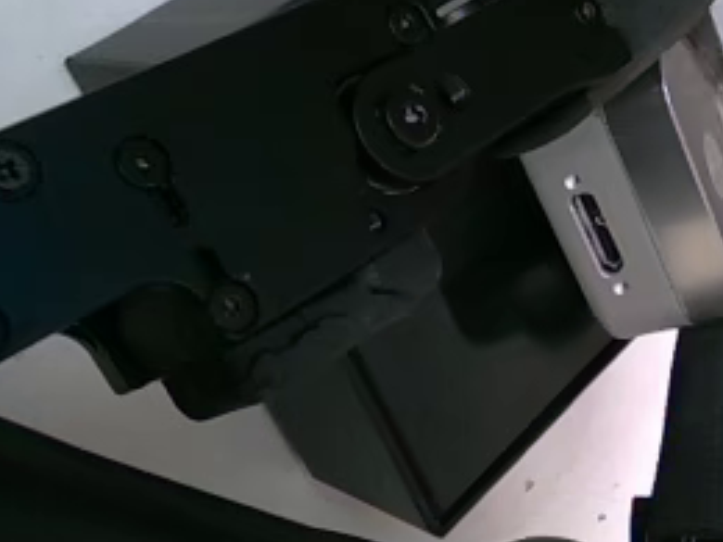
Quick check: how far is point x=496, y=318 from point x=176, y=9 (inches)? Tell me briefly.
~2.7 inches

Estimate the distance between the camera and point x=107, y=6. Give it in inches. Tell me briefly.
6.9 inches from the camera.

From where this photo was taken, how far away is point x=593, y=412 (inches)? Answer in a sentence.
It's roughly 10.5 inches from the lens.

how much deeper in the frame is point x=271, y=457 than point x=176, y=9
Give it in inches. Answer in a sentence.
Depth difference is 1.3 inches.

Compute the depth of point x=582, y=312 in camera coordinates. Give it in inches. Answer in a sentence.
It's roughly 7.7 inches from the lens.

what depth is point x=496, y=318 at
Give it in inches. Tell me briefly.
7.2 inches, roughly.

